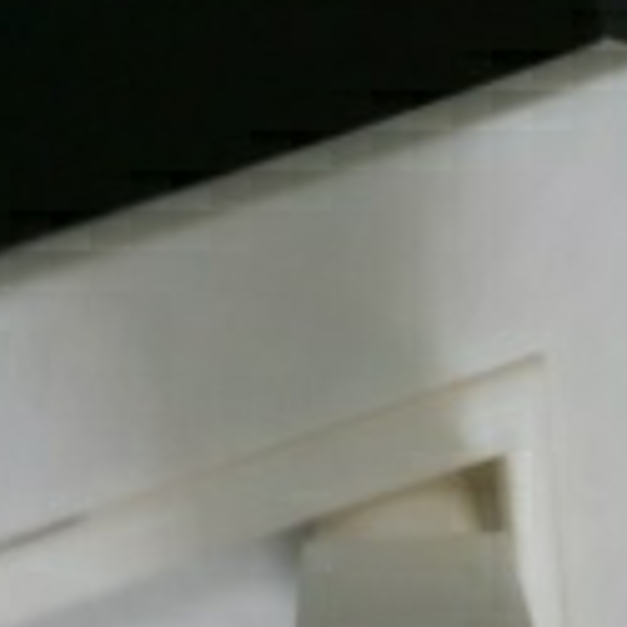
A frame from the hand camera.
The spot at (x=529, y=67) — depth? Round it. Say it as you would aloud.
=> fourteen centimetres
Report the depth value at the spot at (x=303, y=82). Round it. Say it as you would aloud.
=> fourteen centimetres
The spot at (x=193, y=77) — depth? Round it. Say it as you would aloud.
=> fourteen centimetres
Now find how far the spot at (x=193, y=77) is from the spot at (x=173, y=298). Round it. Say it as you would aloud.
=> three centimetres
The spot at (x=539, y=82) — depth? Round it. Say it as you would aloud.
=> twelve centimetres
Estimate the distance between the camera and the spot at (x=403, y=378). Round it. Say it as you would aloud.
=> twelve centimetres
